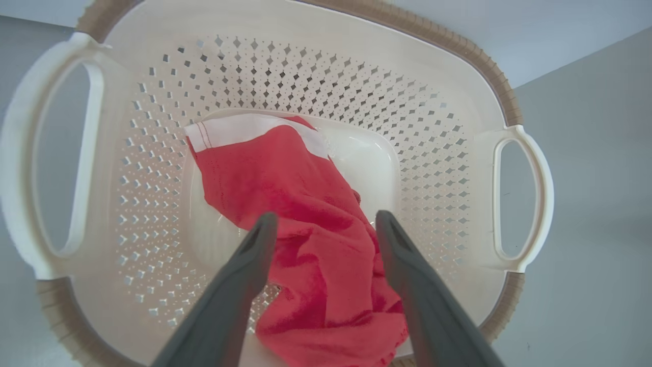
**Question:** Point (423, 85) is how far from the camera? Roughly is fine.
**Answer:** 8 in or so.

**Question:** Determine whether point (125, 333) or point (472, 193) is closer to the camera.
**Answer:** It looks like point (125, 333) is nearer.

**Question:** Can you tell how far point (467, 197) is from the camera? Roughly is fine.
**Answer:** Approximately 8 in.

